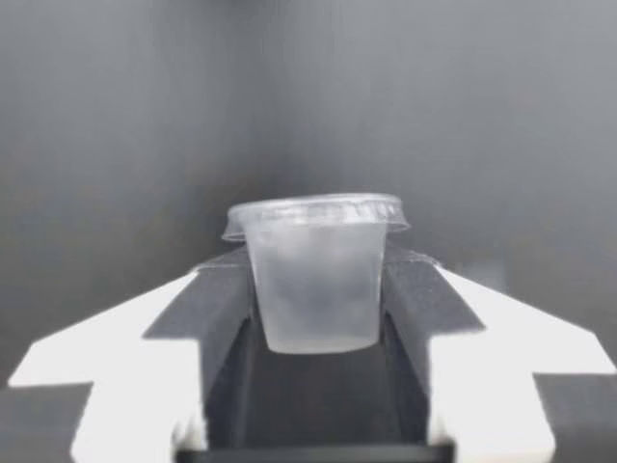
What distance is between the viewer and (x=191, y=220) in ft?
0.734

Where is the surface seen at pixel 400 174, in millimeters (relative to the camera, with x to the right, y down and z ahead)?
(27, -20, 232)

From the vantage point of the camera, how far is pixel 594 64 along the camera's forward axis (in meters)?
0.253

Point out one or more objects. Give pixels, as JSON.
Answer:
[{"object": "cup", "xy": [315, 284]}]

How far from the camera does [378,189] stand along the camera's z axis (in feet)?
0.753

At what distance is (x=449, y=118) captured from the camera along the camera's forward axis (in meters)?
0.242

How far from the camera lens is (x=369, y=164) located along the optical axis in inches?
9.20

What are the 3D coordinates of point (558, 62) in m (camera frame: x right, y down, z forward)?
(0.095, -0.068, 0.253)

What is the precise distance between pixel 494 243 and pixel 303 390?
0.281 ft

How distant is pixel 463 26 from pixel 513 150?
0.061m

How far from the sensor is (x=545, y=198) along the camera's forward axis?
9.04 inches

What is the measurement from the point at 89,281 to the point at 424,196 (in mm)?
124

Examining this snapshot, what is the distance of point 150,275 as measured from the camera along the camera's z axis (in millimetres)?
216

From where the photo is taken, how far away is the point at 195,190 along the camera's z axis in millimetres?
228

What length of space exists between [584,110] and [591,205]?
1.65 inches
